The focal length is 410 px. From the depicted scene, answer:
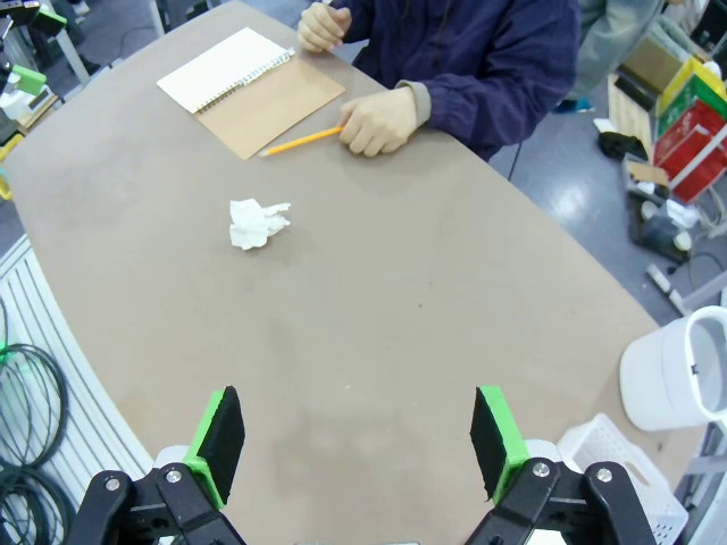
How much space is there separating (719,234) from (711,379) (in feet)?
6.380

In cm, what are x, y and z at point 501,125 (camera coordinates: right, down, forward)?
(21.3, -24.4, 58.3)

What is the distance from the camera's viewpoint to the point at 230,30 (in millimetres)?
677

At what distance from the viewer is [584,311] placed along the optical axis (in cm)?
50.1

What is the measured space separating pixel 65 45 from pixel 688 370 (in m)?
2.485

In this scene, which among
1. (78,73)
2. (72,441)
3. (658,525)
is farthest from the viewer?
(78,73)

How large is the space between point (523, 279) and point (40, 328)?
2.640 feet

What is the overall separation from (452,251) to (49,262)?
1.901ft

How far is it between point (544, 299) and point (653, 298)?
144.3cm

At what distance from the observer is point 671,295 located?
1478 mm

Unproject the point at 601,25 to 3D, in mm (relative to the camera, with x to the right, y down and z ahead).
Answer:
(983, -1066, 1263)

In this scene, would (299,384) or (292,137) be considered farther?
(292,137)

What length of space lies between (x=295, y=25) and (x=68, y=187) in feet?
6.184

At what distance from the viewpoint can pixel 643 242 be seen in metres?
1.575

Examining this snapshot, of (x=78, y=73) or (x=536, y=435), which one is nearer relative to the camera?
(x=536, y=435)

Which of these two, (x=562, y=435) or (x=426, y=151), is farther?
(x=426, y=151)

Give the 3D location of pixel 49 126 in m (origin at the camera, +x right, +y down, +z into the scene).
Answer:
(-0.598, -0.299, 0.582)

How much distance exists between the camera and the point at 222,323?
1.548ft

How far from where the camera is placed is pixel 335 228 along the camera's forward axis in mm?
525

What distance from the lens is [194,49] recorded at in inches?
25.78

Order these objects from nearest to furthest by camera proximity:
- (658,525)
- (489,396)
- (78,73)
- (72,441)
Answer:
(489,396) < (658,525) < (72,441) < (78,73)

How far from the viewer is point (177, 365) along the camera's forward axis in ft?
1.476

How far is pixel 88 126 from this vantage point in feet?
1.905
